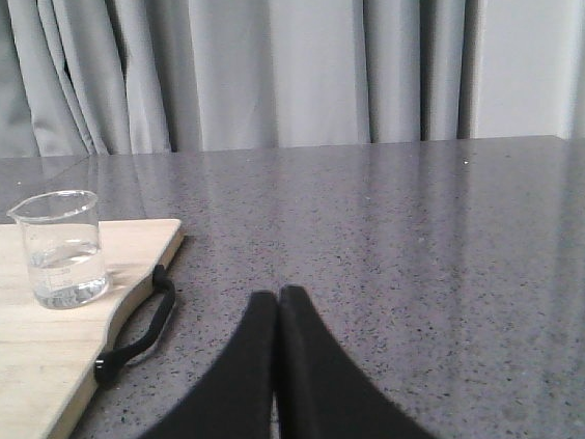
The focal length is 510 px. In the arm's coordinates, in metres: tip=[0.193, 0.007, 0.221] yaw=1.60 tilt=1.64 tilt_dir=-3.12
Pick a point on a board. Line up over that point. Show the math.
Board: pixel (19, 365)
Where the gripper would land: below the image
Gap right in the image ≈ -0.141 m
Gap up in the image ≈ 0.119 m
Image right, in the arm's axes = (cos(yaw), sin(yaw)) = (cos(1.60), sin(1.60)) = (-0.029, 1.000)
Image up, in the arm's axes = (-sin(yaw), cos(yaw)) = (-1.000, -0.029)
Move = gap right × image right + gap up × image up = -0.141 × (-0.029, 1.000) + 0.119 × (-1.000, -0.029) = (-0.115, -0.144) m
Goal = tip + move = (0.193, 0.007) + (-0.115, -0.144) = (0.078, -0.137) m
Distance to move = √((-0.115)² + (-0.144)²) = 0.184 m
Already lined up (within 0.02 m)? 0.184 ≥ 0.02, so no
